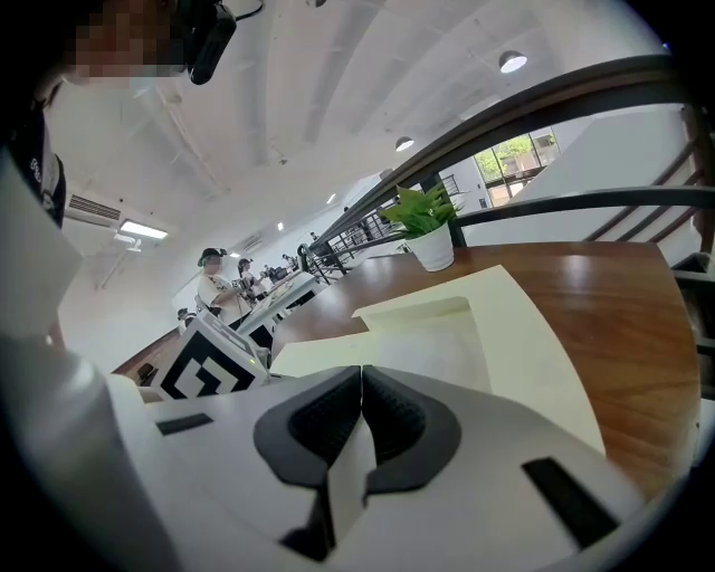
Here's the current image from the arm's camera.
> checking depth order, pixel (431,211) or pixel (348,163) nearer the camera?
Pixel (431,211)
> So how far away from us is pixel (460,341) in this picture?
About 185 mm
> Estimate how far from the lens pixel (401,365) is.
About 208 mm
